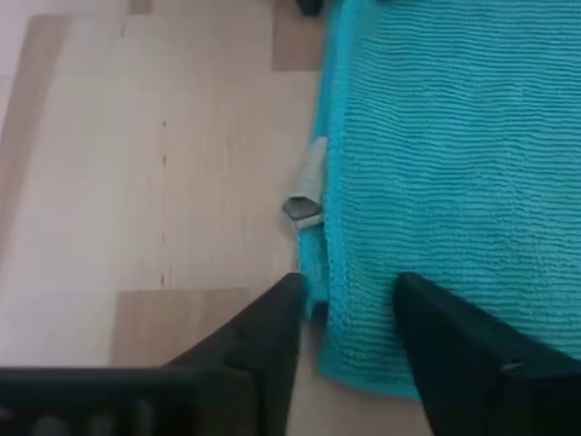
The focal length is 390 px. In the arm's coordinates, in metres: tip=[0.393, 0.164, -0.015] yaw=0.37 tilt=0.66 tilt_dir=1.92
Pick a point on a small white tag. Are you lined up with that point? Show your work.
Small white tag: at (310, 194)
Where the gripper would land if lowered vertically: (350, 286)
Gap right in the image: about -0.011 m
Gap up in the image: about 0.027 m
Image right, in the arm's axes = (cos(yaw), sin(yaw)) = (cos(0.37), sin(0.37)) = (0.932, 0.362)
Image up, in the arm's axes = (-sin(yaw), cos(yaw)) = (-0.362, 0.932)
Move = gap right * image right + gap up * image up = -0.011 * (0.932, 0.362) + 0.027 * (-0.362, 0.932) = (-0.020, 0.021) m
Target = tip + move = (0.393, 0.164) + (-0.020, 0.021) = (0.373, 0.185) m
Distance to move = sqrt((-0.020)^2 + 0.021^2) = 0.029 m
Lined up (within 0.02 m)? 0.029 >= 0.02, so no
